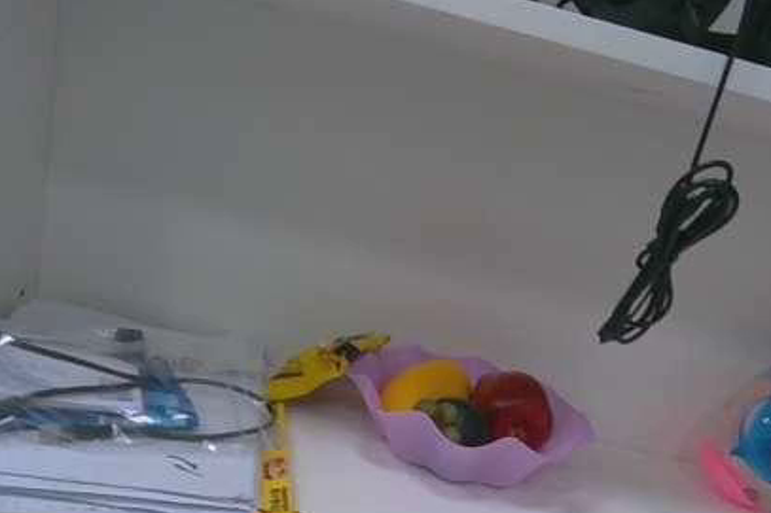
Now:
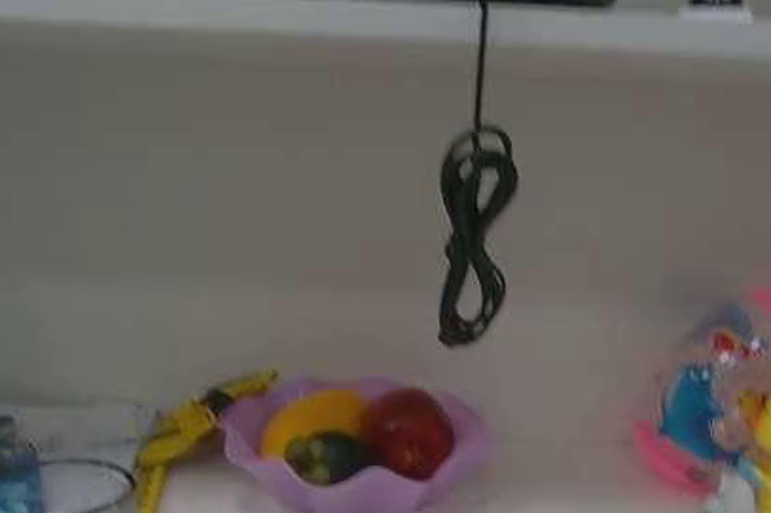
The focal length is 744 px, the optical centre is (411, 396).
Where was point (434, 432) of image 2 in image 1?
[540, 416]
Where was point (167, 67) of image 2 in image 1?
[354, 34]
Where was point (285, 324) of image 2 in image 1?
[402, 293]
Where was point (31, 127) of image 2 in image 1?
[210, 63]
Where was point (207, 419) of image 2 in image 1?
[335, 367]
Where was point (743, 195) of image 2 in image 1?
out of view
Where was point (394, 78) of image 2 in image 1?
[558, 90]
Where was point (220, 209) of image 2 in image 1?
[370, 175]
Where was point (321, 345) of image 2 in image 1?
[430, 318]
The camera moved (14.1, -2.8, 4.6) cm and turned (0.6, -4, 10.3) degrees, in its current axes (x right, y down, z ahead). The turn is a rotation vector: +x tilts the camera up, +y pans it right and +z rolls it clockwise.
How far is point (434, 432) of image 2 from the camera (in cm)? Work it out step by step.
Match in image 1: (540, 416)
Lens distortion: small
Without the rotation = (540, 416) rotated by (-0.6, 4, -10.3) degrees = (596, 396)
Shift in x = 596 - 434 = 162 px
Pixels from centre = 596 - 411 = 185 px
Depth = (focal length * move right - pixels from centre * move ahead) / shift = (744 * 14.1 - 185 * 4.6) / 162 = (10490.4 - 851) / 162 = 9639.4 / 162 = 59.5 cm
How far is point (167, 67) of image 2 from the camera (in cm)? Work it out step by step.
Match in image 1: (354, 34)
Lens distortion: small
Without the rotation = (354, 34) rotated by (-0.6, 4, -10.3) degrees = (344, 57)
Shift in x = 344 - 167 = 177 px
Pixels from centre = 344 - 411 = -67 px
Depth = (focal length * move right - pixels from centre * move ahead) / shift = (744 * 14.1 - (-67) * 4.6) / 177 = (10490.4 - (-308.2)) / 177 = 10798.6 / 177 = 61.0 cm
